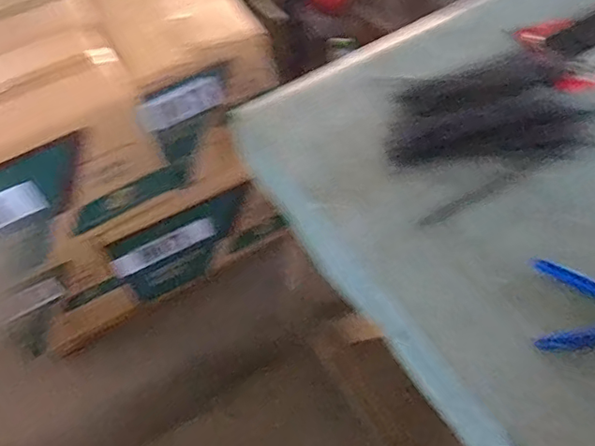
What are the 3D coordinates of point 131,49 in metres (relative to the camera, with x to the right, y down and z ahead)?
(-0.326, -0.344, 1.051)

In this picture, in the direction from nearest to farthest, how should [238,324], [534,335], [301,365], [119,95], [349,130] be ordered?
[534,335], [349,130], [119,95], [301,365], [238,324]

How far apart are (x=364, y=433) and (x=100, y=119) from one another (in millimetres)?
878

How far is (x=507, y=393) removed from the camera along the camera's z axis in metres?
0.460

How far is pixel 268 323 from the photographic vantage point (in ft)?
5.106

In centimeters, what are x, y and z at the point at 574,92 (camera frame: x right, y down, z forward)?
(34.5, -16.2, 64.4)

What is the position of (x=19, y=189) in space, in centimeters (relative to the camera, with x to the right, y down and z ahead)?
(-49.6, -6.4, 99.5)

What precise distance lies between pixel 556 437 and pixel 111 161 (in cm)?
87.0

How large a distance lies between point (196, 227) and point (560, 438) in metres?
0.972

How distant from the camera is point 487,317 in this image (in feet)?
1.641

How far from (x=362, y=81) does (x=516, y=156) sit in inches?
8.49

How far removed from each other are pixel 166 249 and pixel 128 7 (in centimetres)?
54.0

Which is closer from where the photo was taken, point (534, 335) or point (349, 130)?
point (534, 335)

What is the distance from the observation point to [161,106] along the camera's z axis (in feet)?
3.341

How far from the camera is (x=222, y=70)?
3.348ft

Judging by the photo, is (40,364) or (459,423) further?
(40,364)

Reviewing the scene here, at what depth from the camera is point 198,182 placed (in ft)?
3.881

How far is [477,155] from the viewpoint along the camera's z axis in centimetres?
60.0

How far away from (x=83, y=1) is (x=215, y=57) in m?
0.385

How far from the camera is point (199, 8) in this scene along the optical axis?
1075 mm

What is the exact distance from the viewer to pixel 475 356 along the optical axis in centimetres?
48.0

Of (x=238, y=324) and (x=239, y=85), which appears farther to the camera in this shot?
(x=238, y=324)

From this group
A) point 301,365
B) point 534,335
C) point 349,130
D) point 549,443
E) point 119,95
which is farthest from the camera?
point 301,365
